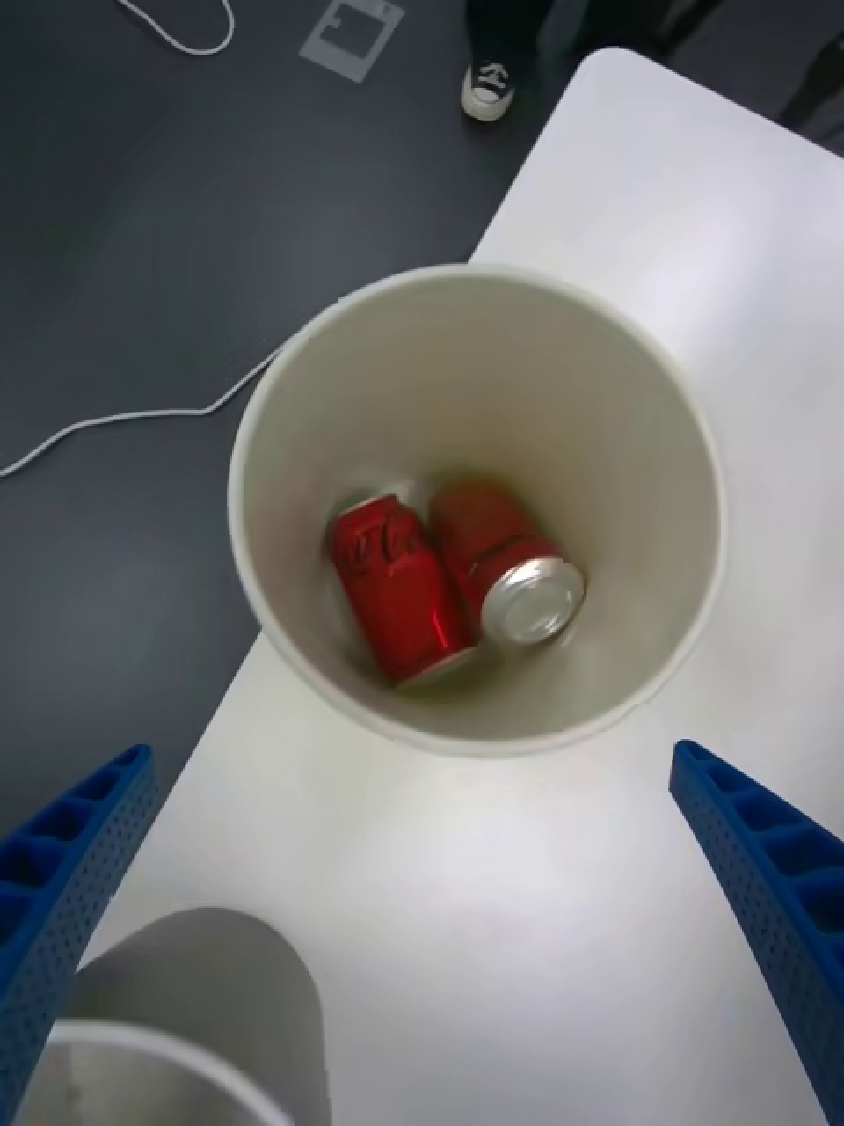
Input: Is the white bin small enough across to fit a 30 centimeters opening? (yes/no)
Output: Yes.
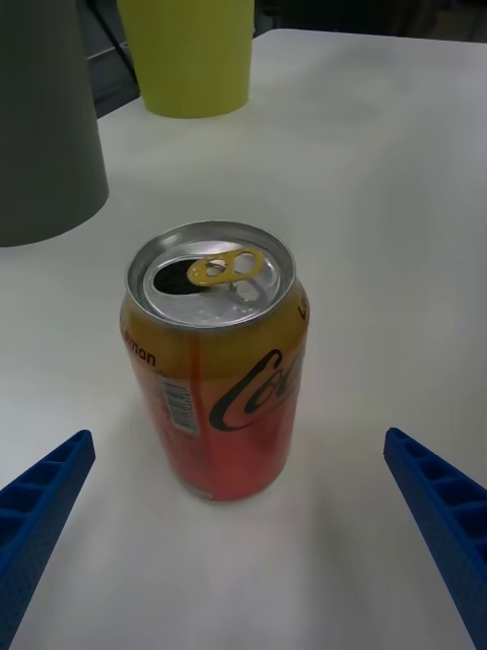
Input: Is the can small enough across to fit a 3.4 centimeters opening? (yes/no)
Output: No.
